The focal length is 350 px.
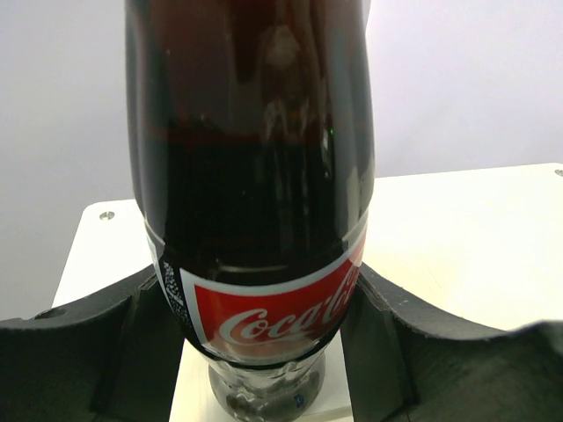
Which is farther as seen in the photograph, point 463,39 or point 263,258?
point 463,39

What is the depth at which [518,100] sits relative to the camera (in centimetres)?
43.9

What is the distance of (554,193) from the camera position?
1.113 feet

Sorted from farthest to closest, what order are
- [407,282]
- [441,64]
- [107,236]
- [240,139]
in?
[441,64], [107,236], [407,282], [240,139]

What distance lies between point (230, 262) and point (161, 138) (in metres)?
0.028

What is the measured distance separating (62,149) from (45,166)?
3.7 cm

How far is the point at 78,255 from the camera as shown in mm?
254

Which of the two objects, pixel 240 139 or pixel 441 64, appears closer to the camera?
pixel 240 139

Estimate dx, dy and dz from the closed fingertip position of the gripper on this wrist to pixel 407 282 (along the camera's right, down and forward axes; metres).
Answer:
(0.098, 0.033, 0.099)

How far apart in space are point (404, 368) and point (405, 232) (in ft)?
0.773

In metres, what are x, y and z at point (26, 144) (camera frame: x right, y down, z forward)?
(-0.342, -0.093, 0.459)

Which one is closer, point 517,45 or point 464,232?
point 464,232

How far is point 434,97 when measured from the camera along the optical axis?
1.691ft

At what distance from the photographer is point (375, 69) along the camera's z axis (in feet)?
1.852

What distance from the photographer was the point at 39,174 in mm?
486

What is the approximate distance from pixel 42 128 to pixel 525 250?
1.846ft

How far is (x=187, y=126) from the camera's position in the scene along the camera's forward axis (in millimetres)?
62

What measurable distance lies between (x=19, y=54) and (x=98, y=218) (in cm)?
27.2

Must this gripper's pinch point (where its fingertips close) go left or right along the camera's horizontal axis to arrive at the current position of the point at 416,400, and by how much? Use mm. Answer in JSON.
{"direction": "right", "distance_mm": 32}

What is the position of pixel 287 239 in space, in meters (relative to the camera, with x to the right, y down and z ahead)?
(0.001, 0.005, 0.072)

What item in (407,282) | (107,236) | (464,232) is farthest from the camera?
(464,232)

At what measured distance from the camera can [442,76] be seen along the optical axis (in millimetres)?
493

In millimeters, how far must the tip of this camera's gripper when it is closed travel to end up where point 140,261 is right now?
143

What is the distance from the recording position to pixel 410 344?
64mm

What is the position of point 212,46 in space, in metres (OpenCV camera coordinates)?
(-0.011, -0.027, 0.056)

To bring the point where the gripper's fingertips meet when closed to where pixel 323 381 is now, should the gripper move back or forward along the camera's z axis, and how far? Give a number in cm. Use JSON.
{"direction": "forward", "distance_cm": 4.4}

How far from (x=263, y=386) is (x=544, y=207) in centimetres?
32.4
